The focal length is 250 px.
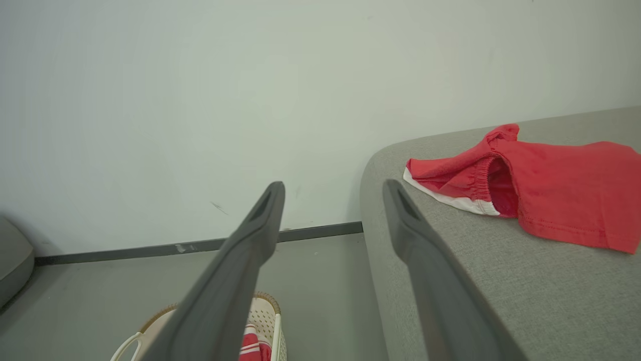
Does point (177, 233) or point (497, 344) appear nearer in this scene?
point (497, 344)

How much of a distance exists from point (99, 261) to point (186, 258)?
0.369m

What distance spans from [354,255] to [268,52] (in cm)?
57.6

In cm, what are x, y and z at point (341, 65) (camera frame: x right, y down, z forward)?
(4.4, -24.6, 53.7)

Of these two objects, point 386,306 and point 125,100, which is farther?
point 125,100

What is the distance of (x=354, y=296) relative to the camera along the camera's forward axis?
0.623m

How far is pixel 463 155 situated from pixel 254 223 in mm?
294

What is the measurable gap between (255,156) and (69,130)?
0.501m

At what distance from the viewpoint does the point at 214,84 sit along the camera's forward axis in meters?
0.565

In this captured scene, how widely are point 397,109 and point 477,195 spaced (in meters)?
0.350

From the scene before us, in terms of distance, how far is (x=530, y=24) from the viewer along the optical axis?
0.477 metres

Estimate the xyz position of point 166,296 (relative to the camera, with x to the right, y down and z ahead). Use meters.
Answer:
(-0.455, 0.346, 0.712)

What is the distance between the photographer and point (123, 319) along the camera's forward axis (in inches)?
26.24

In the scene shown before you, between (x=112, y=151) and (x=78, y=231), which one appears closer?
(x=112, y=151)

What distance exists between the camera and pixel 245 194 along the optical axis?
730mm

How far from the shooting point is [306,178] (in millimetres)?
695

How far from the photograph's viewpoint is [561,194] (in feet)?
0.792

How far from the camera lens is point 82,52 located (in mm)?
527

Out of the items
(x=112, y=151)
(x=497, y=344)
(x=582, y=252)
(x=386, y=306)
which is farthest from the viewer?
(x=112, y=151)

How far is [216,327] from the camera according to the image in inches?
2.21

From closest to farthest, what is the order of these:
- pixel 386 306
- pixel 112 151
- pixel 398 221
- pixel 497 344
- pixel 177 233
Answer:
pixel 497 344 → pixel 398 221 → pixel 386 306 → pixel 112 151 → pixel 177 233

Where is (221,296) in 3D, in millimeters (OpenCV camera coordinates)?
(-25, 30, 62)

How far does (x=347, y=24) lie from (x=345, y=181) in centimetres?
37.7
